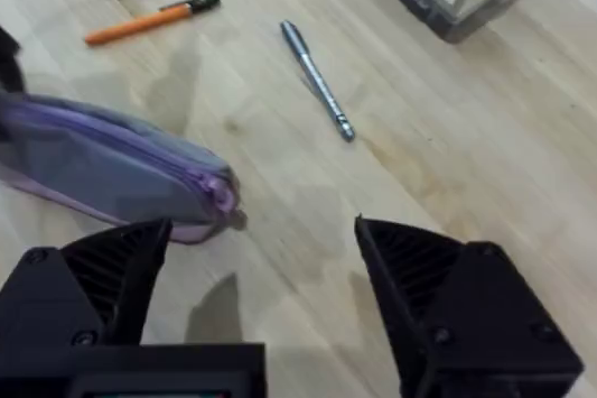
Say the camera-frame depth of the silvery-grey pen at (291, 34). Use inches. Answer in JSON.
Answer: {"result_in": 16.2}
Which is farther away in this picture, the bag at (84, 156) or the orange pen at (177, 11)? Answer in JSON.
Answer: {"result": "orange pen"}
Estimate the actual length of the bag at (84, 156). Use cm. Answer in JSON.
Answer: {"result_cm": 18.5}
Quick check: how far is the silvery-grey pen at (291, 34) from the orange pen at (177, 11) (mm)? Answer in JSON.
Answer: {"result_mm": 123}
